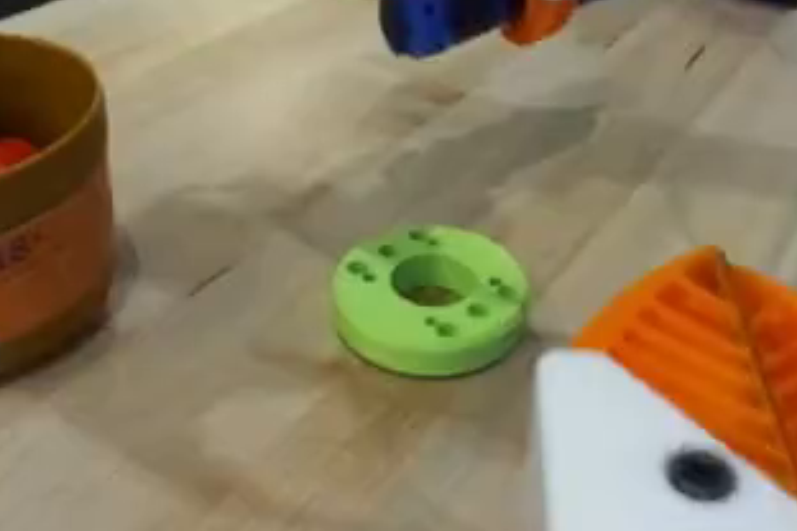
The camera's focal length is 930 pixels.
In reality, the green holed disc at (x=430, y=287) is 84 mm wide.
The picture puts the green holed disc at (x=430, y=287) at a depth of 441 mm.
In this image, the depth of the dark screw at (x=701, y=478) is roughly 114 mm.
